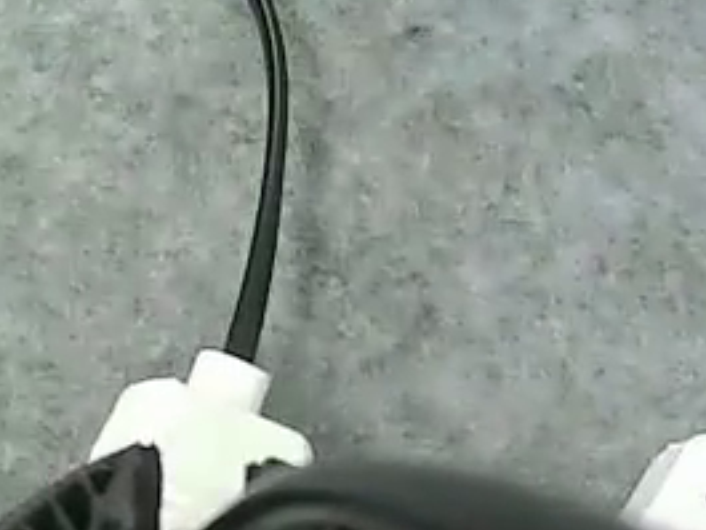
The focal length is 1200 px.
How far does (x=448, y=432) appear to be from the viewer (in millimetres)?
192

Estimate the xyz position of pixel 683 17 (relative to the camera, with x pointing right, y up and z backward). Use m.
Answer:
(0.059, 0.044, -0.221)

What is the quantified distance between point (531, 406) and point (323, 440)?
0.034 m

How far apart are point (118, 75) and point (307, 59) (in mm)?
33

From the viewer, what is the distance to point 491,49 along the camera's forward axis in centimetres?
21.6

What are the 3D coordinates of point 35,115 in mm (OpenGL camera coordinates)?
(-55, 26, -206)

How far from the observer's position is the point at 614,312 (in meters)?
0.201

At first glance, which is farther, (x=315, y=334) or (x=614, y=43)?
(x=614, y=43)

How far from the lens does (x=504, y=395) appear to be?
19.5 centimetres

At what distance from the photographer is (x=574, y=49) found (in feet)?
0.714

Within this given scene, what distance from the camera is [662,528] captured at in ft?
0.558

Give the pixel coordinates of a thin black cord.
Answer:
(275,110)

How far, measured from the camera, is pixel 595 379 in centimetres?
19.7

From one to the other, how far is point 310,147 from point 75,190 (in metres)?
0.041

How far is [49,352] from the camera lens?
0.629 ft

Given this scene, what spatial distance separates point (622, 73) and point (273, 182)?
0.216 ft

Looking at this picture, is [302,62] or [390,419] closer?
[390,419]
